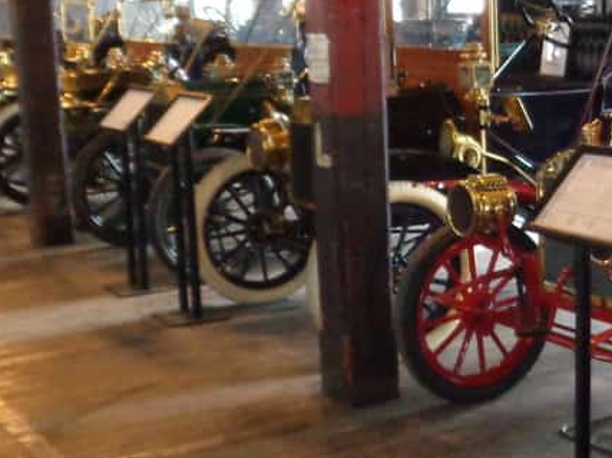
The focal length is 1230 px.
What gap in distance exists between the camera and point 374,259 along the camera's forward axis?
4.54 m

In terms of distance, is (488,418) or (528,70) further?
(528,70)

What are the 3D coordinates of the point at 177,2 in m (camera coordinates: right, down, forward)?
(-0.95, -1.70, 9.47)

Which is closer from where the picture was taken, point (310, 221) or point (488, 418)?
point (488, 418)

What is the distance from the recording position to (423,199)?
5.08 metres

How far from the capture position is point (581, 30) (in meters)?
5.71

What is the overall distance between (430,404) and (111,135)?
13.1ft

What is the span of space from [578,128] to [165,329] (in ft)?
6.97

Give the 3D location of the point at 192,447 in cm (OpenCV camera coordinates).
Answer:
(-38, 74, 426)

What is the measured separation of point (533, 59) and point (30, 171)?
11.4 feet

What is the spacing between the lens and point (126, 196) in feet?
22.1

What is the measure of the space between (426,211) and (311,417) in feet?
4.07

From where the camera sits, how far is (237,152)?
21.3 feet

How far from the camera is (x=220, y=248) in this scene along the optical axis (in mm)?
6394

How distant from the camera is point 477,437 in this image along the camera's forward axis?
4156 millimetres

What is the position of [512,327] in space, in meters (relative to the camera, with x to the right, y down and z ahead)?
(0.73, 0.35, 4.32)

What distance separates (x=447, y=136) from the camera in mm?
4816

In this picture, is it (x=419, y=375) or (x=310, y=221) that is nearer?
(x=419, y=375)

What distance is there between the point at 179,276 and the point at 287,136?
963 mm

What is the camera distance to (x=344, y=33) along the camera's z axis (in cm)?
435

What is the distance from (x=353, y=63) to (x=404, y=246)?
209 cm
